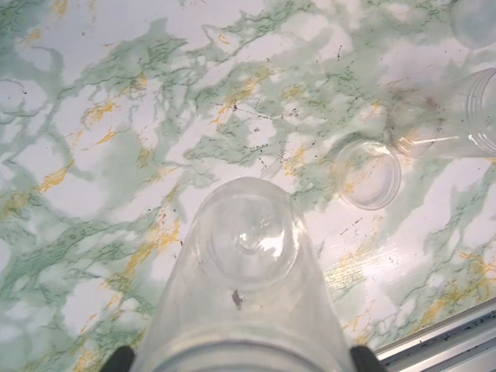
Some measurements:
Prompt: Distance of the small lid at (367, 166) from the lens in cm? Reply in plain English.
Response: About 38.2 centimetres.

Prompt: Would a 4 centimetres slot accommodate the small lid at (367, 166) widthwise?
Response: No

